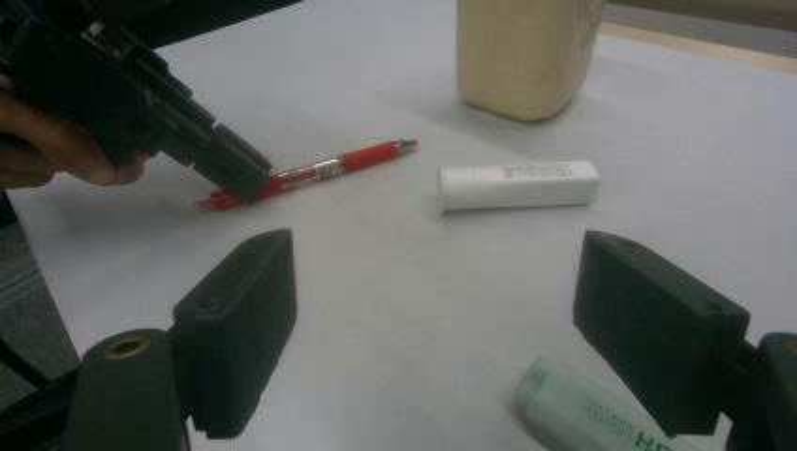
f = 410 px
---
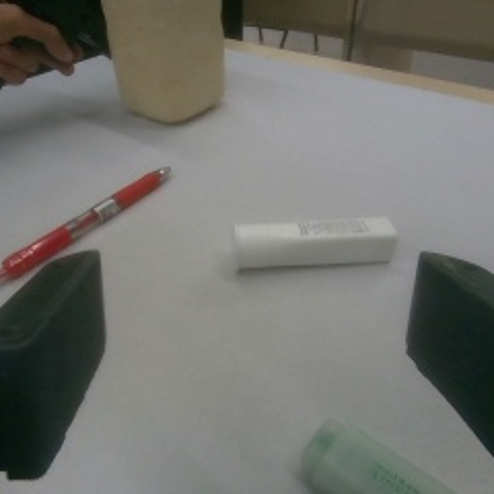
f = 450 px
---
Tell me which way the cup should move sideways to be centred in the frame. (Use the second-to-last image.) left
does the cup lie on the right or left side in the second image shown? left
